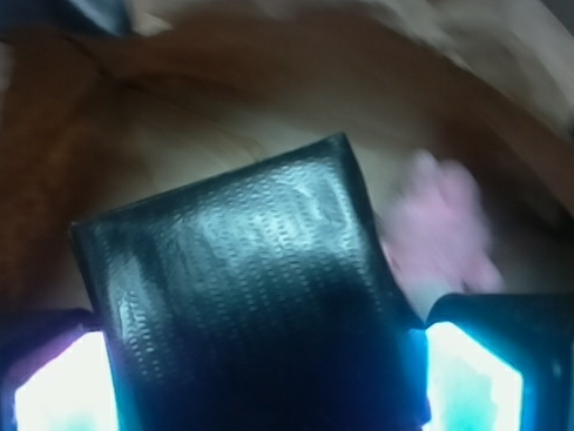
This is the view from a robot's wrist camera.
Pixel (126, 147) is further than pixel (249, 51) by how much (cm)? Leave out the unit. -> 2.7
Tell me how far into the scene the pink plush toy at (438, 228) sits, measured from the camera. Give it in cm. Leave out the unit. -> 15.6
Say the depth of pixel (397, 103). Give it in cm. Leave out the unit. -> 17.4
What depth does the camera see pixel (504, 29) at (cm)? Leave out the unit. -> 10.0
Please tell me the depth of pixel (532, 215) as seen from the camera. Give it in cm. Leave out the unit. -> 18.9
